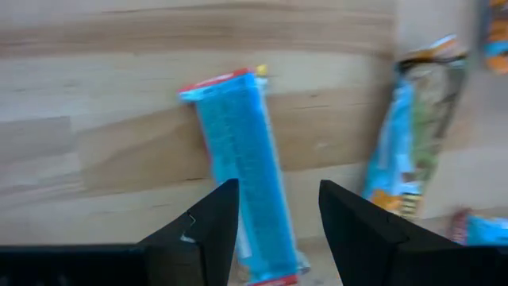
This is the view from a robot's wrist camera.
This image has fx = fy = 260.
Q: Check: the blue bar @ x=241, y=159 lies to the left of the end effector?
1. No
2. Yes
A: 2
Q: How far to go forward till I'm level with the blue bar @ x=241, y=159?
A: 0.6 in
